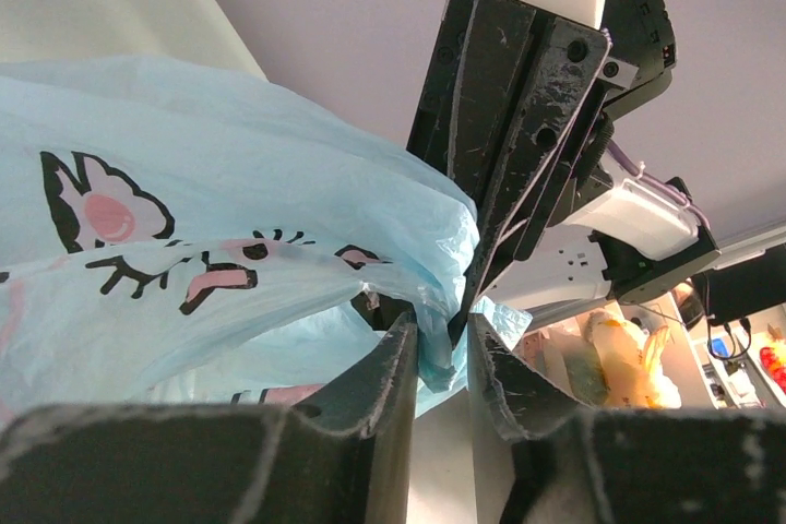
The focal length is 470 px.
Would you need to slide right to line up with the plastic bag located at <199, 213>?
nope

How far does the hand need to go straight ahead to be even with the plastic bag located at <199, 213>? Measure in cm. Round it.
Something like 4 cm.

